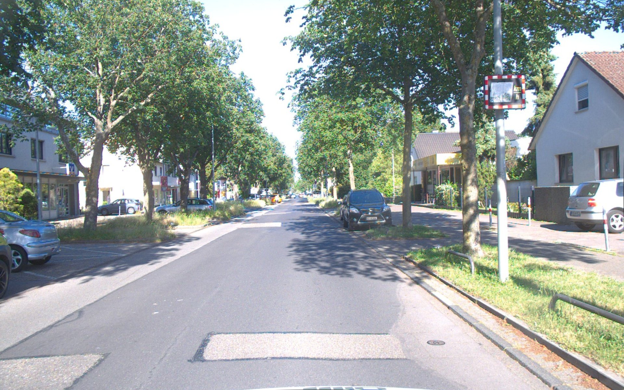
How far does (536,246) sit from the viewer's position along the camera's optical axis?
40.7 feet

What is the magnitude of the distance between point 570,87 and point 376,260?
51.4ft

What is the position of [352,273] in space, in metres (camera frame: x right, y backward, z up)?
(0.69, -10.11, -1.50)

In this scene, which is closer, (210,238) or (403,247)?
(403,247)

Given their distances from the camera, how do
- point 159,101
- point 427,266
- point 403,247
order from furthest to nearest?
point 159,101
point 403,247
point 427,266

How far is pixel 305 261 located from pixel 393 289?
3.70m

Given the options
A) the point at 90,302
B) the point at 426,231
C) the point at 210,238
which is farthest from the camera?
the point at 210,238

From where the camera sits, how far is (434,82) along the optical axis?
17345 mm

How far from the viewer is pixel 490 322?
6257 millimetres

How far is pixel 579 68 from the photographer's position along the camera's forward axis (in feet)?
72.5

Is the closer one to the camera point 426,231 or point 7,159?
point 426,231

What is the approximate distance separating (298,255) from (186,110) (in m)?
17.3

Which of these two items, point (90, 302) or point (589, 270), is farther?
point (589, 270)

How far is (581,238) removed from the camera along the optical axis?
13522mm

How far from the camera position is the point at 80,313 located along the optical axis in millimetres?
7241

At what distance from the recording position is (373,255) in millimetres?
13174

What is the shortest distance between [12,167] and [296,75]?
23386 millimetres

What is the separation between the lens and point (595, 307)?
570 cm

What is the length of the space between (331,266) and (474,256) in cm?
293

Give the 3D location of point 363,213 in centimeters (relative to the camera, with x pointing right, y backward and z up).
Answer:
(191, -2145, -83)

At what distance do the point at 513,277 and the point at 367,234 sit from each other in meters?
11.4

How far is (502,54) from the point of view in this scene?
787 centimetres

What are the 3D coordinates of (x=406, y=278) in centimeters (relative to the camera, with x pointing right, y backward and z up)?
(165, -969, -152)
